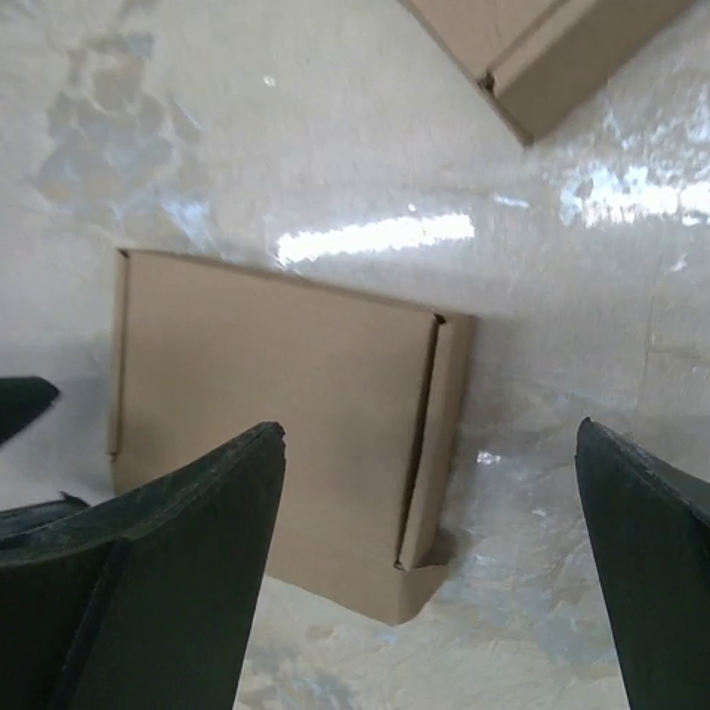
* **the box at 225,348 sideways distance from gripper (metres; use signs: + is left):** +0.07
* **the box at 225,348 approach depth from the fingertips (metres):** 0.05
